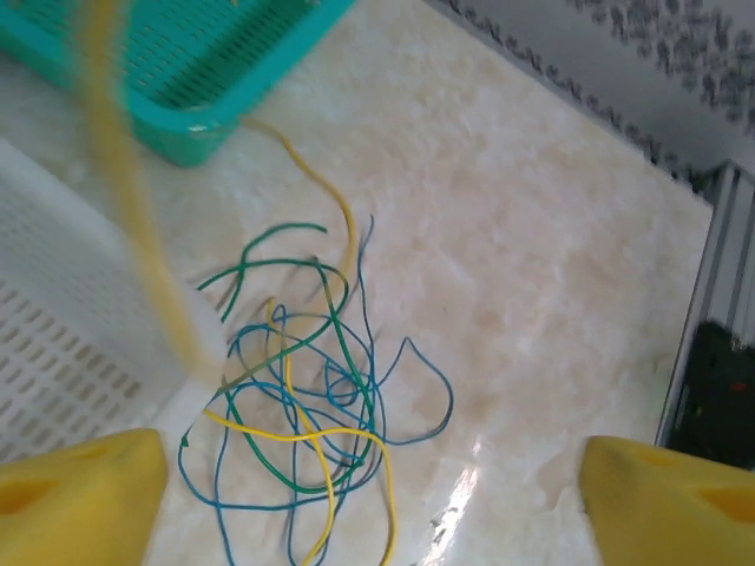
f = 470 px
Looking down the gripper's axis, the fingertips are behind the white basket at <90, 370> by 6.3 inches.
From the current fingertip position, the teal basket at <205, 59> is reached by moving 5.4 inches left, 2.9 inches up and 13.8 inches forward.
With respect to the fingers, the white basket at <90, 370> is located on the left.
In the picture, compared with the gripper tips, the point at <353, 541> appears lower.
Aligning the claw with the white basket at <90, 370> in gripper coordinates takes 6.8 inches left and 3.8 inches down.
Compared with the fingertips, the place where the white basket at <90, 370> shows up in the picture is higher.
